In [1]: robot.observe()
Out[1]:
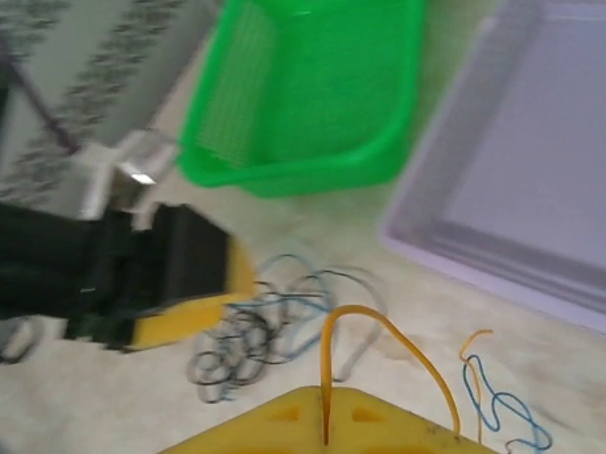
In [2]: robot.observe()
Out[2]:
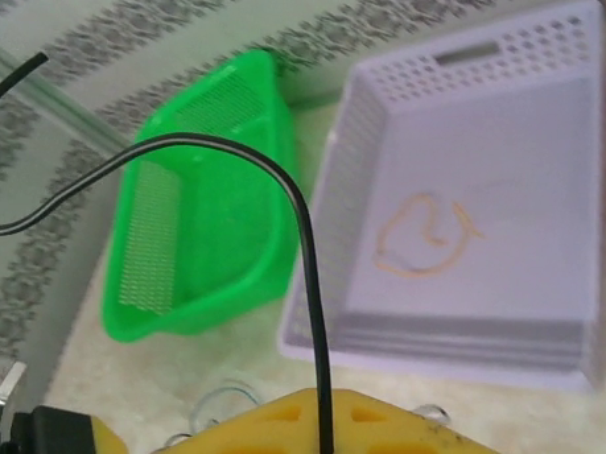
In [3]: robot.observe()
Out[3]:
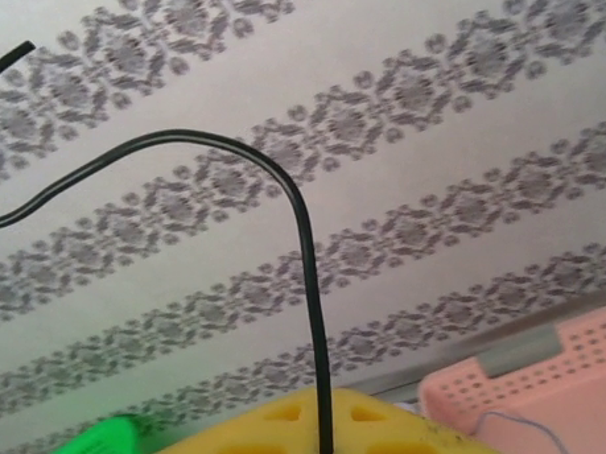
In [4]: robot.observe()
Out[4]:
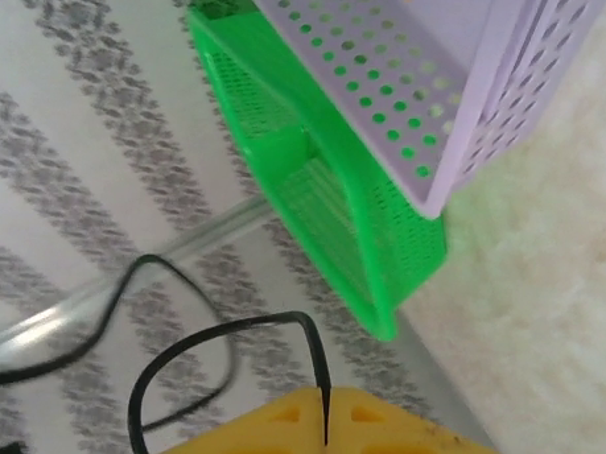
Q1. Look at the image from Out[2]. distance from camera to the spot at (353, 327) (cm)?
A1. 51.5 centimeters.

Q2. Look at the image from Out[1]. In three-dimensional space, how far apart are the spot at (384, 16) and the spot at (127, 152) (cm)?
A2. 44.3 centimeters.

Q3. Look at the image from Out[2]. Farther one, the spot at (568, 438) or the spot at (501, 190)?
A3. The spot at (501, 190).

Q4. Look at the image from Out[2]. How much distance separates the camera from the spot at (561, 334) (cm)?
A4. 39.8 centimeters.

